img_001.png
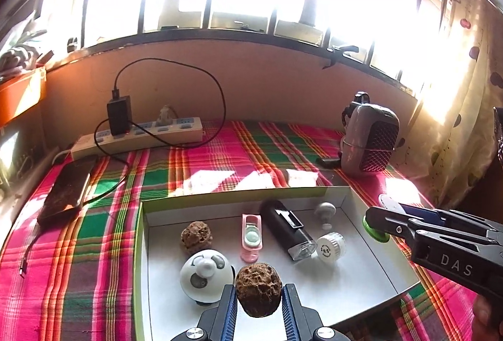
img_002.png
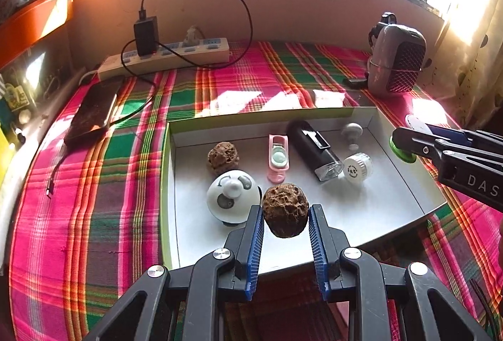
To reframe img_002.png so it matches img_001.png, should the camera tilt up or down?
up
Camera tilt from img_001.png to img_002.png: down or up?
down
